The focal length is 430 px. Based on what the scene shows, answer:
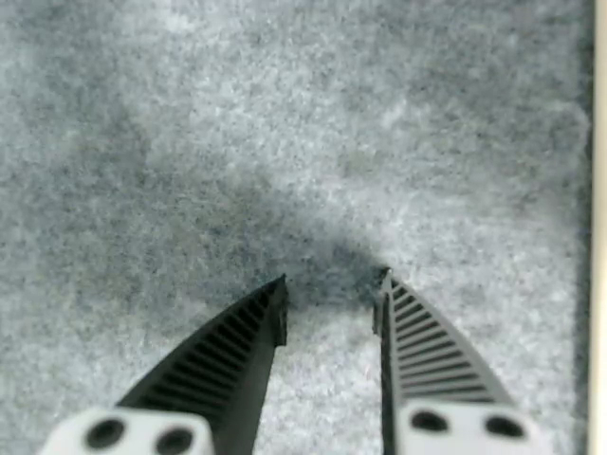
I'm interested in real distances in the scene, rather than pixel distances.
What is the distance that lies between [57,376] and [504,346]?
134mm

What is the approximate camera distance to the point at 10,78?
4.79 inches

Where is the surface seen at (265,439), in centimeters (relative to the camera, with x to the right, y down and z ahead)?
(-1.2, 6.3, 12.7)

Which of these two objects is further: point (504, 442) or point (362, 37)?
point (362, 37)

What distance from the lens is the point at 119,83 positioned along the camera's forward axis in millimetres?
118

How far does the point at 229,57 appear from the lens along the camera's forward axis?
0.375ft

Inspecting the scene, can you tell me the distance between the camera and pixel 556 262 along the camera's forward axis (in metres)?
0.114

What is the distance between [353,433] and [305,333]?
0.033 m

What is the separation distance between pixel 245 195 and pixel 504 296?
7.6 cm

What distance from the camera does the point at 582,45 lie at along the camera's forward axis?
0.105m

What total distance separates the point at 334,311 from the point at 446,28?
0.079 metres

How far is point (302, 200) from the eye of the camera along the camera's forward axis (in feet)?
0.383

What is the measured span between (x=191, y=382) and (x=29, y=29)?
0.106m

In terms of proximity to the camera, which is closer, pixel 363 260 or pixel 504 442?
pixel 504 442

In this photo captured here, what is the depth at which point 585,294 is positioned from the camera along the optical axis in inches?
4.51

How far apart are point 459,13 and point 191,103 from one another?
73 millimetres

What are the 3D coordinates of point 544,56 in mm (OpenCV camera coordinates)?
(60, -42, 106)

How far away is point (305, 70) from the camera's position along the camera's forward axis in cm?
11.3

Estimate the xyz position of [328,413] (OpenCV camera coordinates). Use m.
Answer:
(0.007, 0.054, 0.125)

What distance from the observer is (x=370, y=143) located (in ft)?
0.372

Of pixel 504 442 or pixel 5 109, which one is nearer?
pixel 504 442
